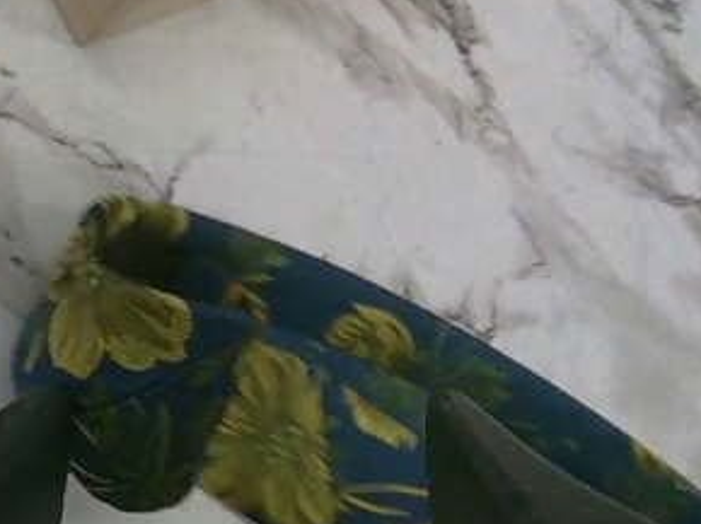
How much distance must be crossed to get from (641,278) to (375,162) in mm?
98

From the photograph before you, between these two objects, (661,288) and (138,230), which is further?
(661,288)

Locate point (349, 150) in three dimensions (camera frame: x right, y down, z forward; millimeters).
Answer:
(-1, -27, 234)

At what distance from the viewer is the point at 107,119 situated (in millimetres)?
200

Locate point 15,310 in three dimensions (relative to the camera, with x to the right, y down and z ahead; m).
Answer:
(-0.066, 0.010, 0.184)

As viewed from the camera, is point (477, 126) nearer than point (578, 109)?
Yes

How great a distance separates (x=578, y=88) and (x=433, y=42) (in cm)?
5.4

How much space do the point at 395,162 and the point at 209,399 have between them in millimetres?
106

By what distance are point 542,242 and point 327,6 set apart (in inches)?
3.45

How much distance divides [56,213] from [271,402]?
59mm

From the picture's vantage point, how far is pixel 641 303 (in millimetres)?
285

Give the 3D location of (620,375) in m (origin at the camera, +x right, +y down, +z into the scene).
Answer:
(0.077, 0.033, 0.275)

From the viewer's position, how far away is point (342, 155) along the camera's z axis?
233 millimetres

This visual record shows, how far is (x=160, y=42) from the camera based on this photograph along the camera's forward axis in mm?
210

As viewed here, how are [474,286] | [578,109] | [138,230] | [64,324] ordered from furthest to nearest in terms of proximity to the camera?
1. [578,109]
2. [474,286]
3. [138,230]
4. [64,324]

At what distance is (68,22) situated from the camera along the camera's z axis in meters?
0.196

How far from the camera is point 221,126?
216 millimetres

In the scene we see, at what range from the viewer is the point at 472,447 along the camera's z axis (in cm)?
11.7

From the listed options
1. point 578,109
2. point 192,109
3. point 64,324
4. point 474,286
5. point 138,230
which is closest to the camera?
point 64,324

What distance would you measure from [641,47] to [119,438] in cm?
22.0

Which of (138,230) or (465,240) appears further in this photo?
(465,240)

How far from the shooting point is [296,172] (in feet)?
0.737

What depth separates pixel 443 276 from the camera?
0.245 metres
